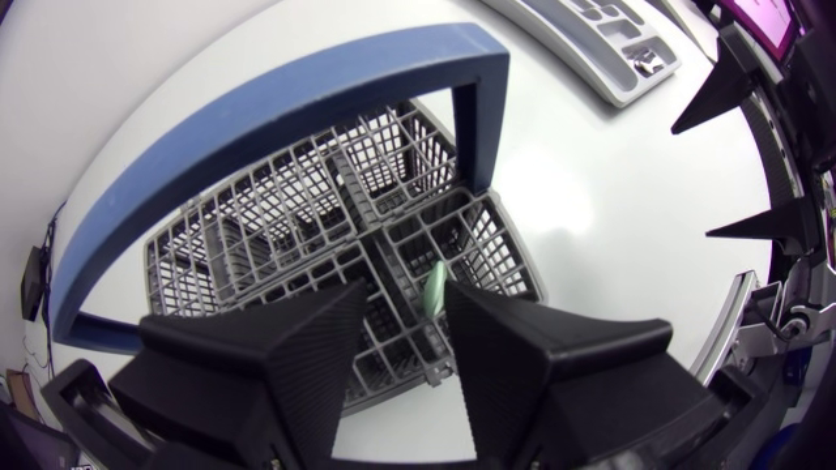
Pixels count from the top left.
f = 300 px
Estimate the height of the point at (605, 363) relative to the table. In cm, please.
~20.7 centimetres

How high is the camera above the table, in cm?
~25.4 centimetres

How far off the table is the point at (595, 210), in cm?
~0.0 centimetres

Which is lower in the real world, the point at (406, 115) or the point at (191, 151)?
the point at (406, 115)

